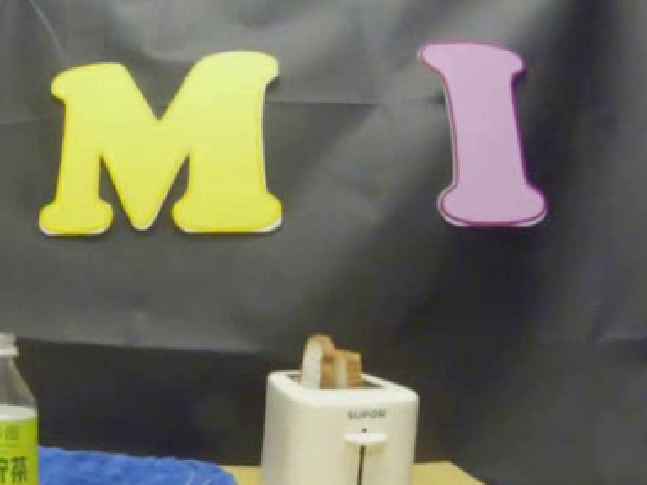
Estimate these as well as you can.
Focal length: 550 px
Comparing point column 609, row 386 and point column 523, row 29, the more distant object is point column 523, row 29.
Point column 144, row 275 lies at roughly 27 inches from the camera.
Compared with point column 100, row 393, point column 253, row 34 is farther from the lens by 6 inches.
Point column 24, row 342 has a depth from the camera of 26 inches.
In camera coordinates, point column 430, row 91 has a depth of 29 inches.
